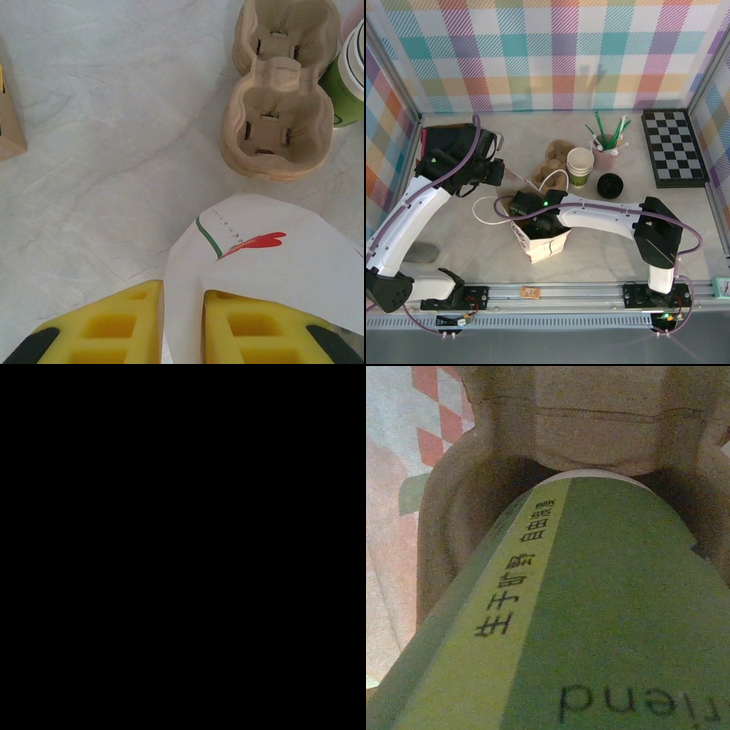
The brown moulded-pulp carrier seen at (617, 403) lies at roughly 11.3cm from the camera.
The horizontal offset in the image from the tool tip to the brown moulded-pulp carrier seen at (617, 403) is 0.8cm right.
